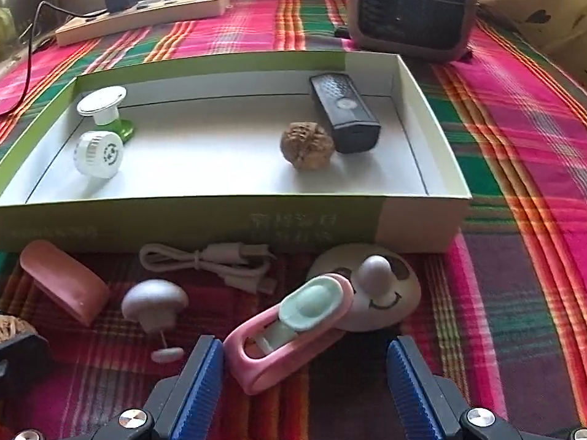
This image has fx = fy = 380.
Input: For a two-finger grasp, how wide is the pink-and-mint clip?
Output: I'd estimate 2.1 cm.
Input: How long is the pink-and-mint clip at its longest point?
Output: That's around 4.6 cm.
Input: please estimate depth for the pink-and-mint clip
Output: 11.9 cm or so.
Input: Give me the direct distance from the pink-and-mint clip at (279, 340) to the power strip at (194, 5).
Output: 45.5 cm or so.
